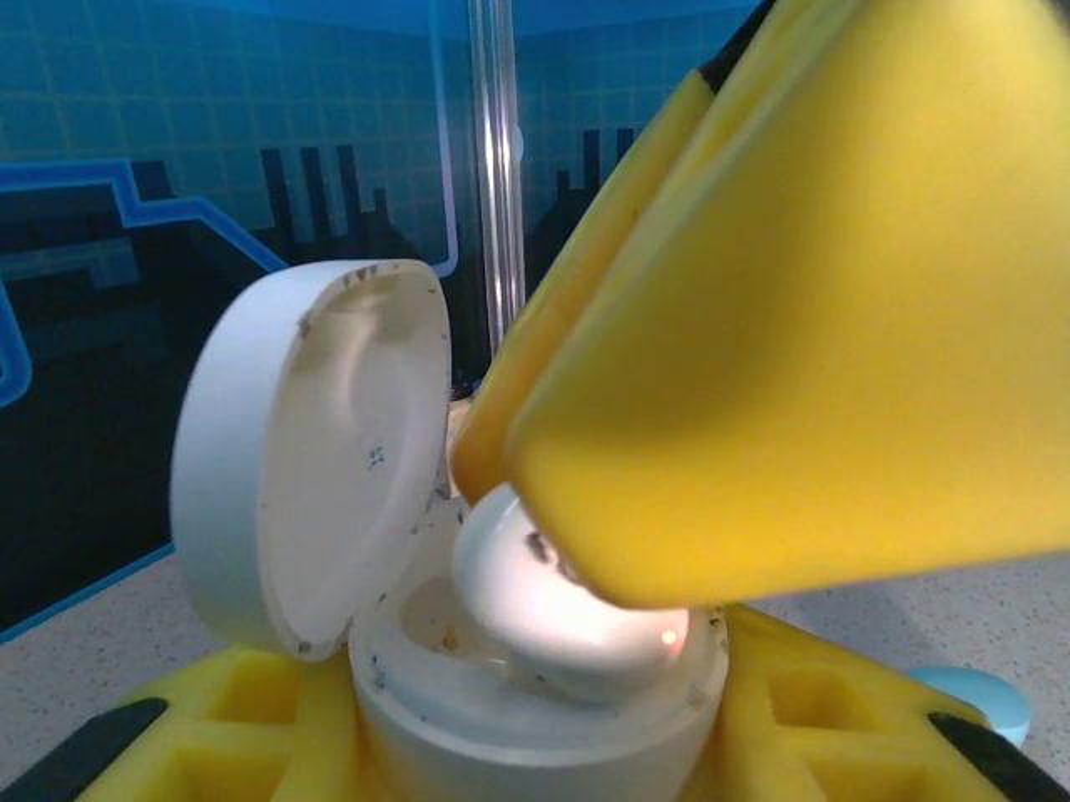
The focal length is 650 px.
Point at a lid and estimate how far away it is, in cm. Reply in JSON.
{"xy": [310, 441], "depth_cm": 7.3}
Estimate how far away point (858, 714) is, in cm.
6.2
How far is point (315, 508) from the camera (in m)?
0.073
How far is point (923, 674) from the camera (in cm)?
34.5
